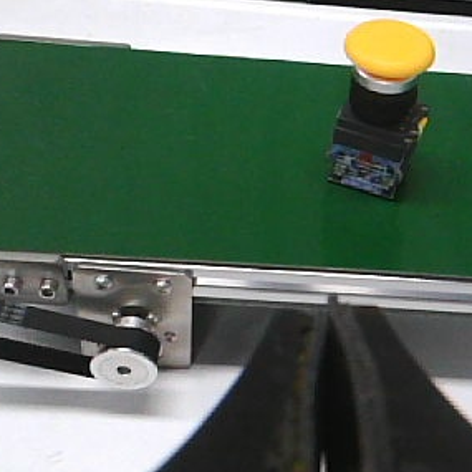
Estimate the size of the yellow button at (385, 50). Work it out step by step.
Physical size ≈ 3.7 cm
Edges: (345, 50), (434, 50)
Size in pixels = 434 − 345 = 89 px
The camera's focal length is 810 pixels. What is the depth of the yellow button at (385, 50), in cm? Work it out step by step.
Distance = focal length × physical size / size in pixels = 810 × 3.7 / 89 = 33.7 cm
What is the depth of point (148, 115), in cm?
40.8
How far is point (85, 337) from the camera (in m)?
0.331
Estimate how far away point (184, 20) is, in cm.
59.7
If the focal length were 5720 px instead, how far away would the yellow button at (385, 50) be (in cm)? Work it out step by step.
Distance = focal length × physical size / size in pixels = 5720 × 3.7 / 89 = 237.8 cm
